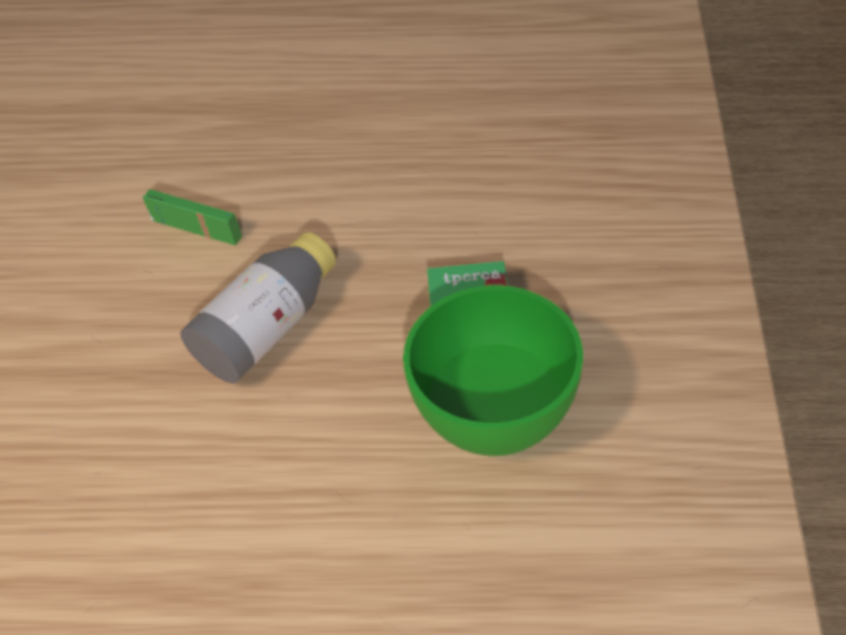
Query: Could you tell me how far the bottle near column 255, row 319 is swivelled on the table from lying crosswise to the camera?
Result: 54 degrees.
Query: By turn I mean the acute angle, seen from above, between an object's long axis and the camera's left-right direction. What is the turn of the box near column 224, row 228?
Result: 25 degrees.
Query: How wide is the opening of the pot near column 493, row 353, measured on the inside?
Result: 9.8 cm.
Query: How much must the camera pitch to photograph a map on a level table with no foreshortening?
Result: 40 degrees.
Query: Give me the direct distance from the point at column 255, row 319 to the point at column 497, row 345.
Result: 15.3 cm.
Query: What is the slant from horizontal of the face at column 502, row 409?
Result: 0 degrees.
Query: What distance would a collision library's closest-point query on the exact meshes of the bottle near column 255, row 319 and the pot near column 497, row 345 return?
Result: 8.4 cm.
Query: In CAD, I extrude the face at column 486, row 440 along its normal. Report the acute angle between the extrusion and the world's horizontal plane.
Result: 7 degrees.
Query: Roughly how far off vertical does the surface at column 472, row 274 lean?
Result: 90 degrees.
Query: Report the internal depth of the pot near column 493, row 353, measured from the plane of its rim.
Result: 4.3 cm.
